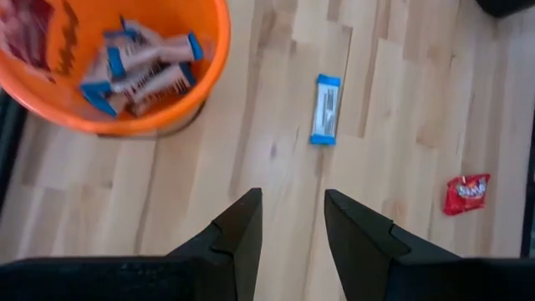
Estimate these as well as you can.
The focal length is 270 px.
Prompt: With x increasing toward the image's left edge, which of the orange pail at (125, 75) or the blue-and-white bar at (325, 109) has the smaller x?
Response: The blue-and-white bar

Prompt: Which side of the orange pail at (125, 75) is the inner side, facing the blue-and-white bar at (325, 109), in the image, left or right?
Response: Right

